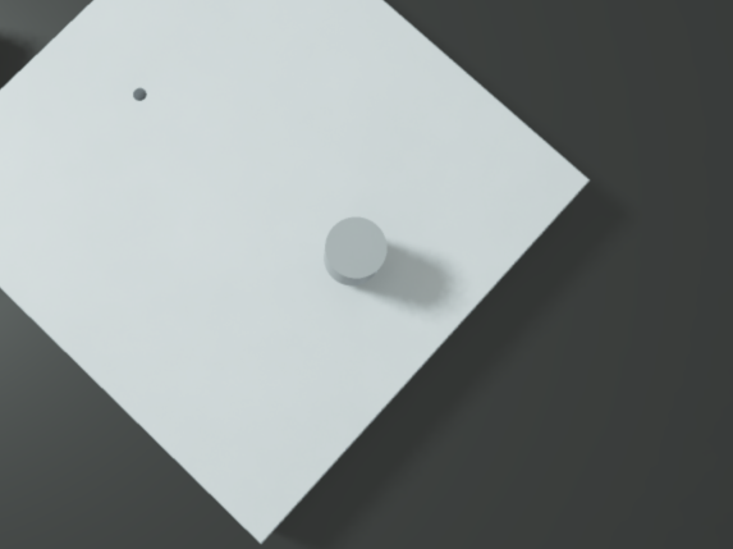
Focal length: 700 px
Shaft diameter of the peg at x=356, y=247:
2.2 centimeters
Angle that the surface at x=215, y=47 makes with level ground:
0 degrees
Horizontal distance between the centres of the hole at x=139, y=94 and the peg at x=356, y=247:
10.7 centimeters
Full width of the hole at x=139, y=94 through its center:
0.6 centimeters
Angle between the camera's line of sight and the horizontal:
82 degrees
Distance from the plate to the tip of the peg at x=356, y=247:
2.6 centimeters
